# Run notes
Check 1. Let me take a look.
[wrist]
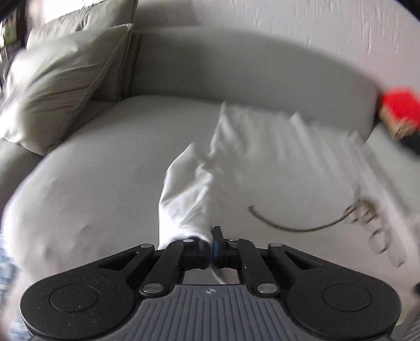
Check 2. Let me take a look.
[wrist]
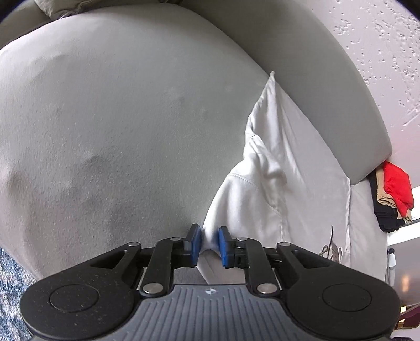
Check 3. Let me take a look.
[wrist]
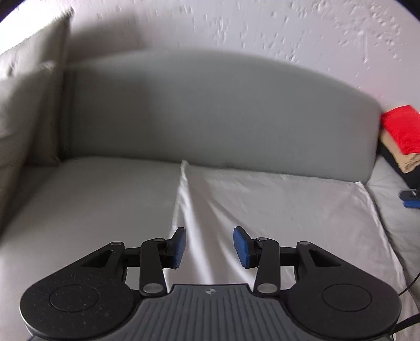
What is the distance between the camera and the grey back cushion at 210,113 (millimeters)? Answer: 434mm
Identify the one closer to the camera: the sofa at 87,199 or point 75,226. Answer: point 75,226
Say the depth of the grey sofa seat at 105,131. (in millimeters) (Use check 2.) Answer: 152mm
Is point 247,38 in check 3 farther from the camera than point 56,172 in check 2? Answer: yes
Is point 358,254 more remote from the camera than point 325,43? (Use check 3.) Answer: no
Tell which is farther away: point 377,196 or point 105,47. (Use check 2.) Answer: point 377,196
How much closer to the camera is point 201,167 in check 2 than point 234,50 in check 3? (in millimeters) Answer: 251mm
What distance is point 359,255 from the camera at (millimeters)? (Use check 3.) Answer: 269mm
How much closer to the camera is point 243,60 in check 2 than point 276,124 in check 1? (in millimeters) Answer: 87mm
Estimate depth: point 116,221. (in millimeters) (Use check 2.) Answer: 133mm
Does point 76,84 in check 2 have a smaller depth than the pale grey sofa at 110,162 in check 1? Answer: yes
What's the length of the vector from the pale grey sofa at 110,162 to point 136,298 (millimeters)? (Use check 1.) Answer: 315mm
